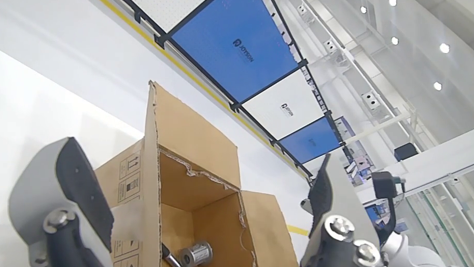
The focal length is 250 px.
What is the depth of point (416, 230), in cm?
530.9
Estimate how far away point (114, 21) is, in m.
2.019
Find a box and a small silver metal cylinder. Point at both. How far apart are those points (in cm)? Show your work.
Box: at (173, 185), depth ≈ 52.4 cm
Small silver metal cylinder: at (194, 255), depth ≈ 52.9 cm
Gap across the image ≈ 15.9 cm
Depth gap = 52.9 - 52.4 = 0.5 cm
Total distance = √(gap across the image² + depth gap²) = √(15.9² + 0.5²) = 15.9 cm
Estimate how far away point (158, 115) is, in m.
0.434
